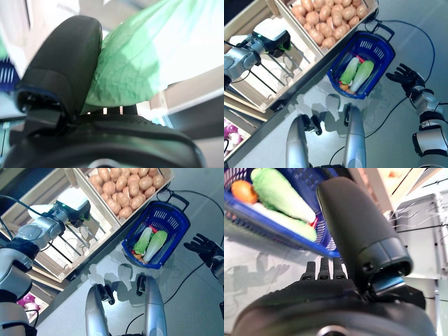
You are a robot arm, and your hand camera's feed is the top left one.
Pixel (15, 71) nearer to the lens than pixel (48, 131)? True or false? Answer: false
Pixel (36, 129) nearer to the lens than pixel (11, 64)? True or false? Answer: true
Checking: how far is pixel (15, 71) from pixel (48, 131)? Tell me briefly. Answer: approx 67.7 centimetres
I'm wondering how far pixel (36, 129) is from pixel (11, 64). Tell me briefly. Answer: That's roughly 69.2 centimetres.
